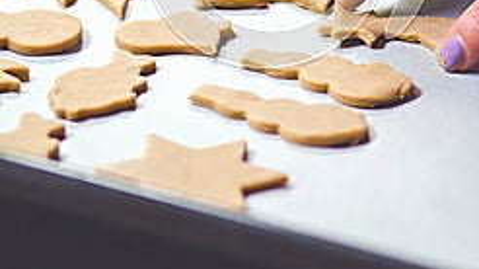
longest extent of the cookie dough piece seen at (197,172)	0.065 m.
